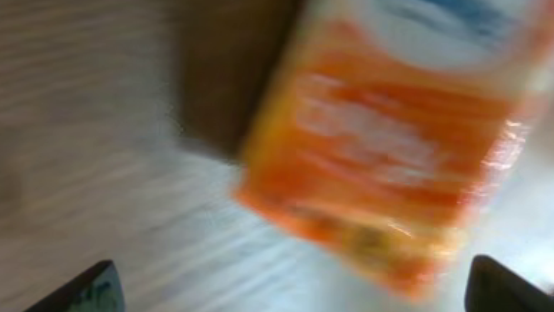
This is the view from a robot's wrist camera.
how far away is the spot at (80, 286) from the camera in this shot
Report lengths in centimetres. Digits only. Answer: 8
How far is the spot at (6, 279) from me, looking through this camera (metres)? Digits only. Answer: 0.11
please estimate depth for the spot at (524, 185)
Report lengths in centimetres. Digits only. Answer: 27
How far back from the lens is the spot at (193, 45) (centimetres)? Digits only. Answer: 10
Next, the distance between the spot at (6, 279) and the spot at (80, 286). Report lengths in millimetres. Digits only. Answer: 38
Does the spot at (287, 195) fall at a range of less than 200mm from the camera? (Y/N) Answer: Y
